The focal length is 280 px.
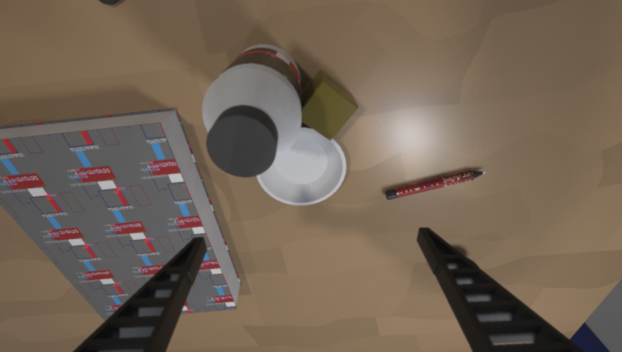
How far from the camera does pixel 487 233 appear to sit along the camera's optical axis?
1.024 ft

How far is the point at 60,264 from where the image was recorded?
269 millimetres

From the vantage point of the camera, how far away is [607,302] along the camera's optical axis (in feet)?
5.917

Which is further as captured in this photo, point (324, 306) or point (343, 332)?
point (343, 332)

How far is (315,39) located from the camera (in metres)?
0.200

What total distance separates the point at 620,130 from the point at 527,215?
0.345 ft

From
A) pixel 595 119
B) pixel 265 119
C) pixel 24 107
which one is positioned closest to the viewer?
pixel 265 119

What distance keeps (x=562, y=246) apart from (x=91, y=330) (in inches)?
24.16

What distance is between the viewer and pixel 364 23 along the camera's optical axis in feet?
0.640

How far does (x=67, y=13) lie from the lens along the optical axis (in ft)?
0.610

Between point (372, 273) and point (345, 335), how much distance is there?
0.470ft

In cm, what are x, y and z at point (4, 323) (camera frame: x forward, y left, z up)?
(37.2, 40.4, -19.4)

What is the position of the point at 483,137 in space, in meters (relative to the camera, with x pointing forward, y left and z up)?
(0.247, -0.151, 0.034)

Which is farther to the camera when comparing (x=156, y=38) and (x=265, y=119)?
(x=156, y=38)

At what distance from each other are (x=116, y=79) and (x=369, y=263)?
0.993 feet

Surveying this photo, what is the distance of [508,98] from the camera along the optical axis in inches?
8.99

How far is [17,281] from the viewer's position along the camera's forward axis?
1.077 feet
